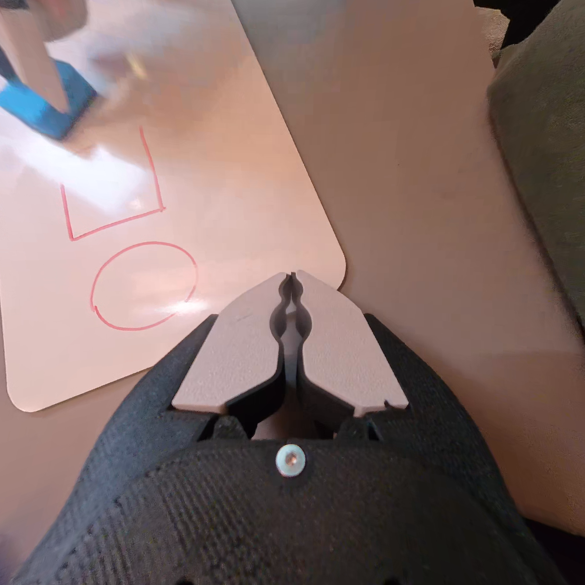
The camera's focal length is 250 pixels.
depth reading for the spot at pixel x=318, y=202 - 15.5 cm
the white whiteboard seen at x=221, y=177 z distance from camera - 16.8 cm
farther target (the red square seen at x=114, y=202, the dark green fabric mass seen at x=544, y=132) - the red square
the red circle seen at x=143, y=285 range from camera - 16.1 cm
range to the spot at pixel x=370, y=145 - 15.8 cm
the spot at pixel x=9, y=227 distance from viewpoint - 18.4 cm
